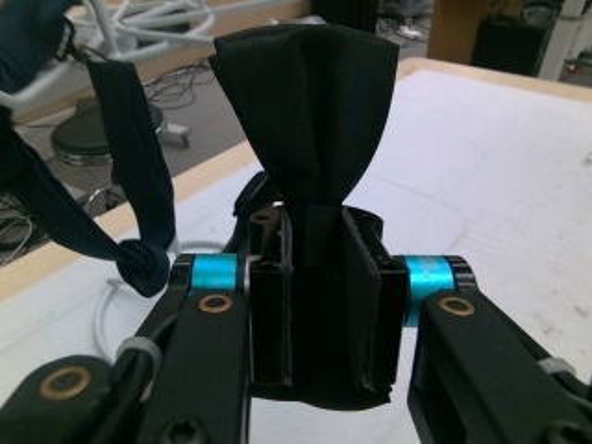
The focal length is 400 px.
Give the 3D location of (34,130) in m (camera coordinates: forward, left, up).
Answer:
(2.058, 1.398, 0.490)

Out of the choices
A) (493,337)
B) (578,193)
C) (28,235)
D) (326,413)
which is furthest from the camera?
(28,235)

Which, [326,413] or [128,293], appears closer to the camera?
[326,413]

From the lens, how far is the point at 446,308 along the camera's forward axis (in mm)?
71

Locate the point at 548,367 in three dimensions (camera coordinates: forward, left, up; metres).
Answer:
(0.064, -0.039, -0.023)

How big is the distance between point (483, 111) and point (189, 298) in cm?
57.5

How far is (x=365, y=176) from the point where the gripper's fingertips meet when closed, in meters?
0.34

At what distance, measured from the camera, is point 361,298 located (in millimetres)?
81

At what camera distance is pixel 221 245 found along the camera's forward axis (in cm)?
36.5

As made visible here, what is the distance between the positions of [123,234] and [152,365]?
358mm

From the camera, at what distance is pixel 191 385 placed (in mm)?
52

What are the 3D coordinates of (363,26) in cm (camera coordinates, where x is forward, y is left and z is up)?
(142.3, -23.6, 68.8)

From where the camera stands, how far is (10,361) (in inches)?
10.88

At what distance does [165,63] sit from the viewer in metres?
2.63

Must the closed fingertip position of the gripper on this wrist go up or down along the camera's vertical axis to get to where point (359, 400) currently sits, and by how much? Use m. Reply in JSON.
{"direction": "down", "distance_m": 0.032}

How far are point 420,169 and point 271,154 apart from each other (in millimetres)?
390

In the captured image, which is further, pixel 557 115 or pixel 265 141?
pixel 557 115

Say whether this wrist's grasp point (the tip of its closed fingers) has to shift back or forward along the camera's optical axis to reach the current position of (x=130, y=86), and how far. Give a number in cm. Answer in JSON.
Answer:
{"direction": "forward", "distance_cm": 2.8}

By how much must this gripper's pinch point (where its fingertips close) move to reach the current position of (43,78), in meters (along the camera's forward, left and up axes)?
(0.008, 0.083, 0.053)

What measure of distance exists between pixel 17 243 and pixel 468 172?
1457 millimetres

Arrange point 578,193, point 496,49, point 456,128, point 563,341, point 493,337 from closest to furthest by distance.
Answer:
1. point 493,337
2. point 563,341
3. point 578,193
4. point 456,128
5. point 496,49

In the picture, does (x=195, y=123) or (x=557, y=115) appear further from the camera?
(x=195, y=123)

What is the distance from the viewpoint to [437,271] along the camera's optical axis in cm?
8.1

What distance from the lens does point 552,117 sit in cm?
52.9

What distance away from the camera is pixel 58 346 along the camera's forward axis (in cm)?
28.5

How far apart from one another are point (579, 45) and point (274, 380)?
2.35 metres

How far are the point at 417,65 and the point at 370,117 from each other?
2.411ft
